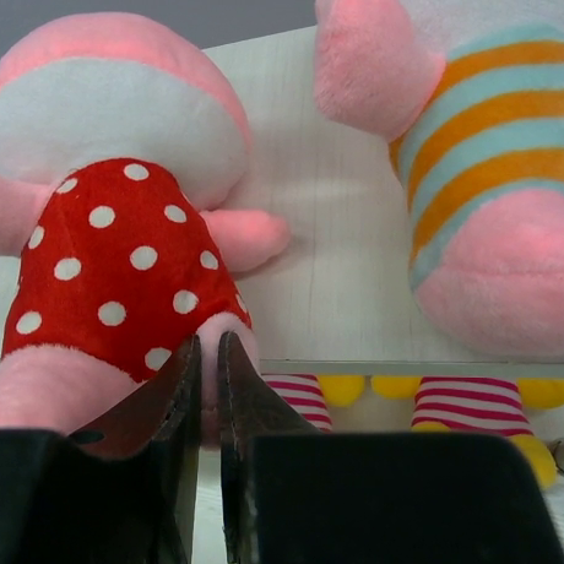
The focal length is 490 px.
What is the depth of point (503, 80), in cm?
12.9
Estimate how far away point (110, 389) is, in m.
0.131
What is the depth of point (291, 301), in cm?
19.3
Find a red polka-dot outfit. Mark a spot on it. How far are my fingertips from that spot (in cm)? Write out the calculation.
Where the fingertips would meet: at (212, 345), depth ≈ 14.9 cm
Red polka-dot outfit: at (124, 274), depth ≈ 14.4 cm
Ahead = object depth - fingertip depth = 14.4 - 14.9 = -0.5 cm
Right of the fingertips ≈ -2.6 cm
Down from the fingertips ≈ -2.2 cm
Total distance = √(ahead² + right² + down²) = √((-0.5)² + (-2.6)² + (-2.2)²) = 3.4 cm
